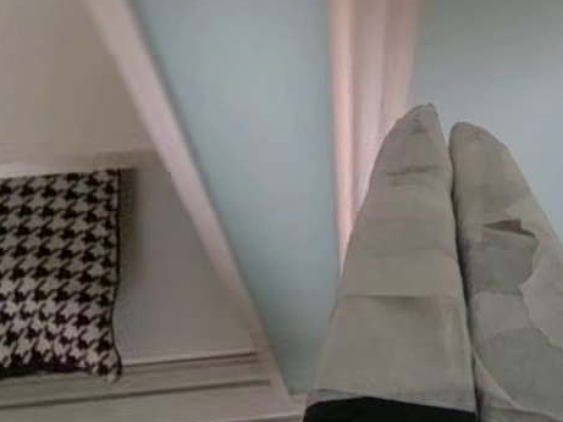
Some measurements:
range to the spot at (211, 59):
27 cm
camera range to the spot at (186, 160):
32 cm
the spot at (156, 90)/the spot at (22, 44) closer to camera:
the spot at (156, 90)
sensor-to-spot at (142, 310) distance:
87 cm
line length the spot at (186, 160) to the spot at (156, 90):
5 cm
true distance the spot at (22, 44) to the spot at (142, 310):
45 cm
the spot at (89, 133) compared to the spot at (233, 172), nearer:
the spot at (233, 172)
